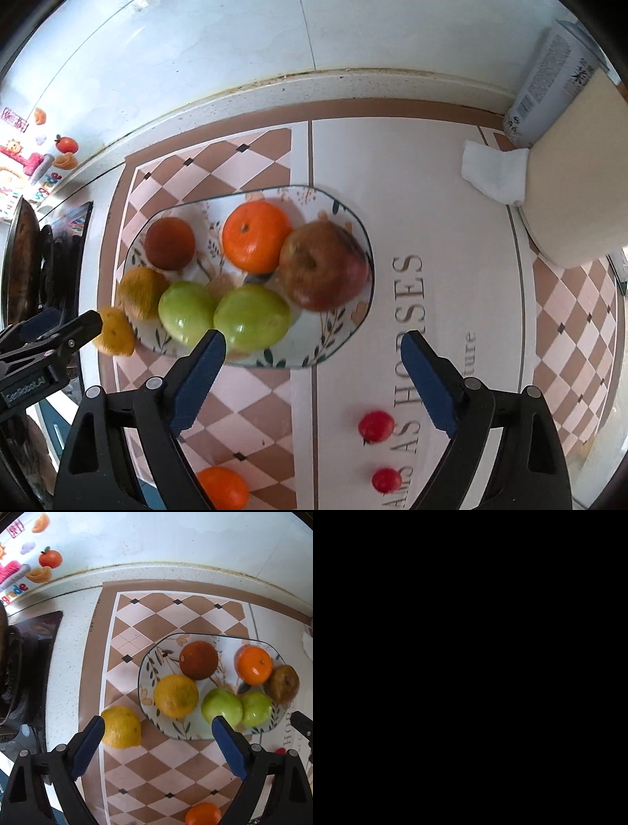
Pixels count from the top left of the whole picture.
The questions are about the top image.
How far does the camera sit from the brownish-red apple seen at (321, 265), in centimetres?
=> 16 centimetres
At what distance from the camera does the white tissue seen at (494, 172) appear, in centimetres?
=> 20 centimetres
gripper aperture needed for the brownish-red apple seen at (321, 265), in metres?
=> 0.06 metres
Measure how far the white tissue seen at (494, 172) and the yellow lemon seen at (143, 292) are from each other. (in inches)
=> 15 inches
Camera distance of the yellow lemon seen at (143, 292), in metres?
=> 0.19 metres
